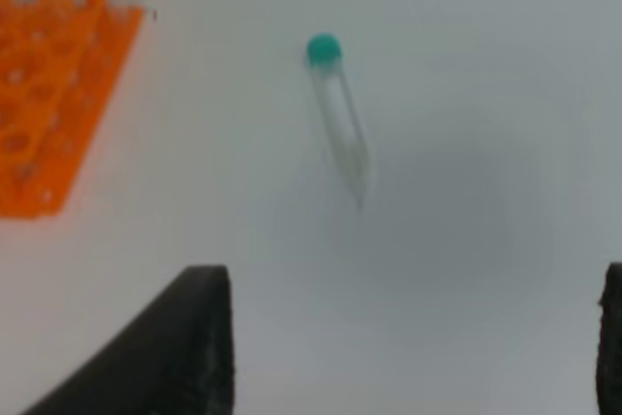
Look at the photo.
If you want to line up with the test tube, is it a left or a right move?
left

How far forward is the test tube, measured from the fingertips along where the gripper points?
38.3 cm from the fingertips.

